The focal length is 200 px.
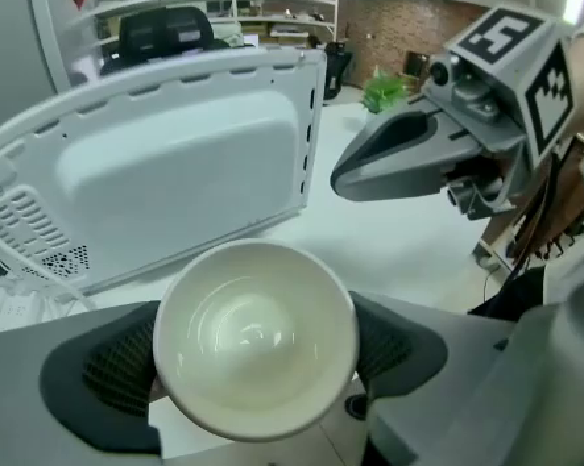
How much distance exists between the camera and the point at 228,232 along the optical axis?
26.0cm

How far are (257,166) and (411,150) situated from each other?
0.146 metres

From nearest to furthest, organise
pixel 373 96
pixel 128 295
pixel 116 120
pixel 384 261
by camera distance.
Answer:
pixel 116 120, pixel 128 295, pixel 384 261, pixel 373 96

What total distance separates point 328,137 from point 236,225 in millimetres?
481

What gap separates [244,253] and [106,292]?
0.284 meters

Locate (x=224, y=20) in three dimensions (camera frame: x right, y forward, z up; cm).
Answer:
(-76.2, 166.3, 283.3)

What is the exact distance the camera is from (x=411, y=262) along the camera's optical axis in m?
0.319

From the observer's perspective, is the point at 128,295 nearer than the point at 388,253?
Yes

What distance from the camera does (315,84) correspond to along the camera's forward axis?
0.634 ft

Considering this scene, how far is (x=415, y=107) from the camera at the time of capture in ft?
0.409

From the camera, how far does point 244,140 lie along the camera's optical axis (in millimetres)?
171

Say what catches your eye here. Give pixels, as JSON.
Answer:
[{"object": "white cup", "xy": [256, 338]}]

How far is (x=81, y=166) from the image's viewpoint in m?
0.099

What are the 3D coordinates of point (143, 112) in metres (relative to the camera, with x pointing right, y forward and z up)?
(-0.118, 0.114, 0.097)

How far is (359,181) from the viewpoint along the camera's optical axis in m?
0.132

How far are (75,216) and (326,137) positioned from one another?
634mm

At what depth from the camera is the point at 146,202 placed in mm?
156

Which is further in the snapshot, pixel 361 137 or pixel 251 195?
pixel 251 195
